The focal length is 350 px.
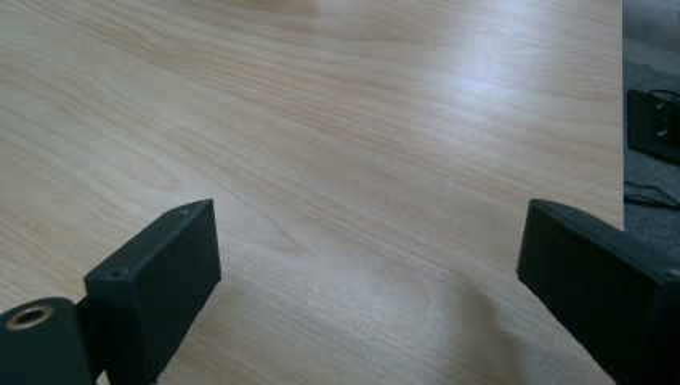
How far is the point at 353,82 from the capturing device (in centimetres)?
15.8

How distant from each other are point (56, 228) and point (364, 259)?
98mm

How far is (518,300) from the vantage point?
10.7 cm

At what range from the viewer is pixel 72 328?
0.051m

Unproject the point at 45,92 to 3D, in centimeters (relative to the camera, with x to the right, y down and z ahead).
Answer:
(-12.0, -4.1, 14.1)

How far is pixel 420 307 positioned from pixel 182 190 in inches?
3.46

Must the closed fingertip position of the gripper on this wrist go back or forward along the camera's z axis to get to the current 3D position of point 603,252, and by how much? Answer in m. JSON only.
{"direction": "back", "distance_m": 0.046}

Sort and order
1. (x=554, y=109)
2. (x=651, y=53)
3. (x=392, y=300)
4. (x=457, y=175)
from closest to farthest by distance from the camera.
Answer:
1. (x=392, y=300)
2. (x=457, y=175)
3. (x=554, y=109)
4. (x=651, y=53)

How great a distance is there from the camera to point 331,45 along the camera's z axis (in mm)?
173

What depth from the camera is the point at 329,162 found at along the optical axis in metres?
0.132

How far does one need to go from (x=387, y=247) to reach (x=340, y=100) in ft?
0.232

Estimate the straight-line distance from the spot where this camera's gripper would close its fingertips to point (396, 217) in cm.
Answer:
1.4

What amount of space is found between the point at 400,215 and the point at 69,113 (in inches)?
5.27

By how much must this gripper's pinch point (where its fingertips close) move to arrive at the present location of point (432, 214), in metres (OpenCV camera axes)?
(0.024, 0.001, 0.010)

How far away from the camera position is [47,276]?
101 millimetres

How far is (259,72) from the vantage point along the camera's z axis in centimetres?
15.7

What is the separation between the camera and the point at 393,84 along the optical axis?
160mm

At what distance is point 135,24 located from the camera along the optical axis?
170 mm

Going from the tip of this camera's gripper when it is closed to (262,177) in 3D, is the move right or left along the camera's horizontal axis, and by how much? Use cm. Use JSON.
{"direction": "left", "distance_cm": 3.7}

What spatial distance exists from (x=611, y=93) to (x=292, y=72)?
0.506ft

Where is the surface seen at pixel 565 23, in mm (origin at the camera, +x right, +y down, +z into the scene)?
(132, -99, 202)

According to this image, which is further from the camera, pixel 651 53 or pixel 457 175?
pixel 651 53

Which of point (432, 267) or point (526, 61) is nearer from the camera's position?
point (432, 267)

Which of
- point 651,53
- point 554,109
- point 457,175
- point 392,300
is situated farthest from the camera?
point 651,53

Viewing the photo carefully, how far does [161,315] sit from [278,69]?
0.407ft

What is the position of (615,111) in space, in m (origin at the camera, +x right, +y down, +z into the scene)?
(0.128, -0.038, 0.161)
